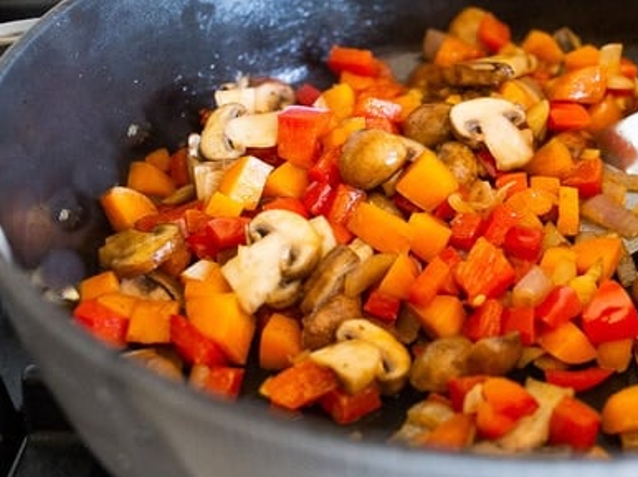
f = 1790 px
**Question:** Length of the diced orange bell pepper at pixel (299, 385) (longest side)? Answer in centimeters. Tell me briefly.
**Answer:** Looks like 1.9 centimeters.

**Question:** What's the distance from my viewpoint to the diced orange bell pepper at pixel (299, 385)? Answer in centimeters. Tell me briefly.
**Answer:** That's 43.3 centimeters.

